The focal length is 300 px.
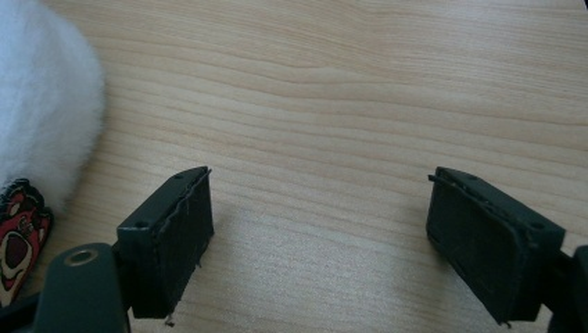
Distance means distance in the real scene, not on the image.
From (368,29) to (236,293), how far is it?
0.136 metres

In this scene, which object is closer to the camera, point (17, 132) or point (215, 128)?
point (17, 132)

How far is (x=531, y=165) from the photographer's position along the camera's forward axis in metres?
0.114

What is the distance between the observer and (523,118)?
12.5cm

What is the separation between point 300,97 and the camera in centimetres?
13.1

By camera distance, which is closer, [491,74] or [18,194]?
[18,194]

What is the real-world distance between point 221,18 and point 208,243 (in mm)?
119

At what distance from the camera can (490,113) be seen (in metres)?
0.127

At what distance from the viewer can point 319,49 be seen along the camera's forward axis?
0.146 metres

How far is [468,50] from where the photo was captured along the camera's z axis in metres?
0.145

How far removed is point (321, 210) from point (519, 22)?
14.6 cm

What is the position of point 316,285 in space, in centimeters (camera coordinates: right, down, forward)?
(0.7, 3.7, 9.4)

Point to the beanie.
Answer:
(42,97)

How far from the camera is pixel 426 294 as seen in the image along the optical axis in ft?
0.303

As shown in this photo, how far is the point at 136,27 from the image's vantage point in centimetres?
15.5

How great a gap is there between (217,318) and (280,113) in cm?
7.9

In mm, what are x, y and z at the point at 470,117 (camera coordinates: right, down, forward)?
(74, -20, 126)

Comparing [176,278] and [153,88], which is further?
[153,88]
